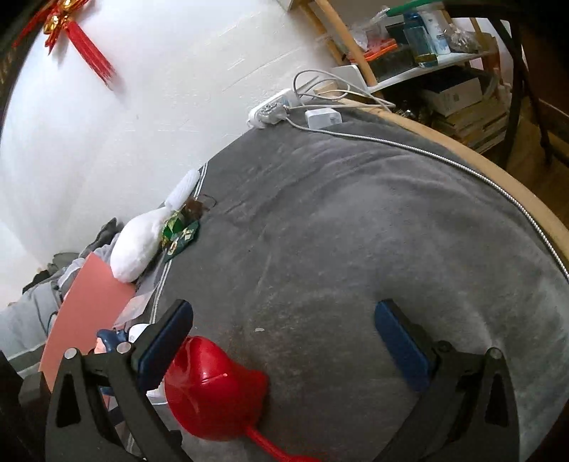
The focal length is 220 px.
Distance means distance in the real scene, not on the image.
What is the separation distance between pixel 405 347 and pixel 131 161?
2.528 ft

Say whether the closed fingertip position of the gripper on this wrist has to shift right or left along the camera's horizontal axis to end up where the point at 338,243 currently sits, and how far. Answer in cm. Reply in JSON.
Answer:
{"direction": "right", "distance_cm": 3.5}

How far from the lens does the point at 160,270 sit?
303mm

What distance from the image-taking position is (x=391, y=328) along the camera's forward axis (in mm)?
78

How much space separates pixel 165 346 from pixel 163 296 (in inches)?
7.84

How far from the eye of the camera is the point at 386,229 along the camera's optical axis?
12.0 centimetres

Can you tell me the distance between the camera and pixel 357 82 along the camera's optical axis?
0.362m

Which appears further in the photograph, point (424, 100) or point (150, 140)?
point (150, 140)

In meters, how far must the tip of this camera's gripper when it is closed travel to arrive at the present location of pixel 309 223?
0.060

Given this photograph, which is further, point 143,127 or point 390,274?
point 143,127

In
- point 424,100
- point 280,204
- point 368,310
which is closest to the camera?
point 368,310

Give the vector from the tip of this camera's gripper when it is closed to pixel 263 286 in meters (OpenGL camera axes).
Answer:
(-0.013, 0.001, -0.022)

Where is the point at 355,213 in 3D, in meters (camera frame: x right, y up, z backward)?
(0.050, 0.015, -0.142)

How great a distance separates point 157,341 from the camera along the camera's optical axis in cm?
7.0

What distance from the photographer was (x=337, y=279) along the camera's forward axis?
0.119m

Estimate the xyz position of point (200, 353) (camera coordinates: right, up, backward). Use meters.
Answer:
(-0.039, -0.057, -0.089)

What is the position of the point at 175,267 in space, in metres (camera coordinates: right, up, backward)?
(-0.142, -0.043, -0.272)

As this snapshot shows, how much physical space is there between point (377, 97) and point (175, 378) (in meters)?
0.526

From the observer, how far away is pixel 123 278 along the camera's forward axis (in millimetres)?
323

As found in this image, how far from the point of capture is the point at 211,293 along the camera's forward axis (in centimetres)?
18.4

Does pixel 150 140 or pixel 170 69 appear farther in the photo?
pixel 150 140

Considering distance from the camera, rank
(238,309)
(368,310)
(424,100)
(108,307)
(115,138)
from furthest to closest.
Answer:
(115,138)
(424,100)
(108,307)
(238,309)
(368,310)

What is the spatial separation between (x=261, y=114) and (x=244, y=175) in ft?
0.502

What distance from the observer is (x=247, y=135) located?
45.6 centimetres

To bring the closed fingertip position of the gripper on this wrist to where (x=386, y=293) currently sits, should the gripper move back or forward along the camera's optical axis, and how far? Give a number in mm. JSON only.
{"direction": "back", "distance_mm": 32}

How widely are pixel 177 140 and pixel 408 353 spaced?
67.3 centimetres

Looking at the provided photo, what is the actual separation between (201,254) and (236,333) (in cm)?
13.0
